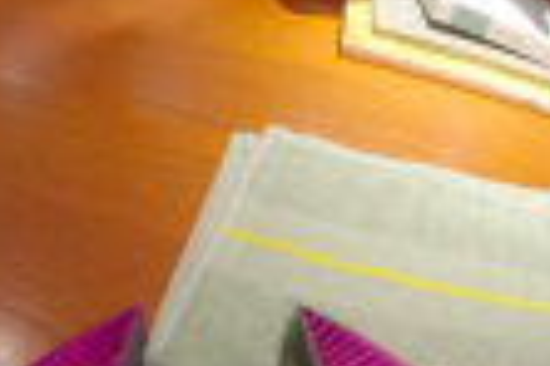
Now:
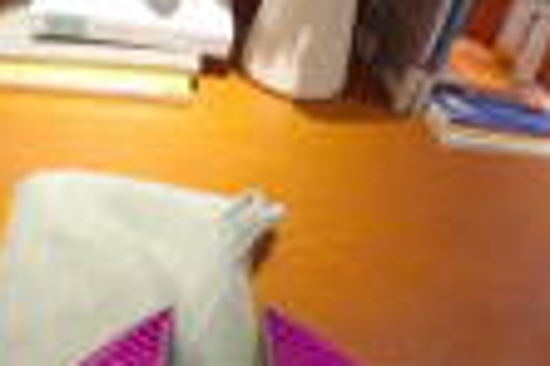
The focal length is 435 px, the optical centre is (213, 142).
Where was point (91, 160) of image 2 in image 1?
[530, 162]
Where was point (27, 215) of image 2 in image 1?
[525, 210]
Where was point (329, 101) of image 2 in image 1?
out of view
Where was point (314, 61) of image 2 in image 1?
out of view
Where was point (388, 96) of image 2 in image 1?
out of view
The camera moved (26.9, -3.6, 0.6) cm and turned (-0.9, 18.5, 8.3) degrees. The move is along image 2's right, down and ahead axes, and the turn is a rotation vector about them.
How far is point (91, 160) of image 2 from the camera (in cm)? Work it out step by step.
Same point in image 1: (530, 162)
Lens distortion: too large to triangulate
Estimated depth: about 36.5 cm
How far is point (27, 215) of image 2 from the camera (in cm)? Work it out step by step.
Same point in image 1: (525, 210)
Lens distortion: too large to triangulate
Estimated depth: about 29.3 cm
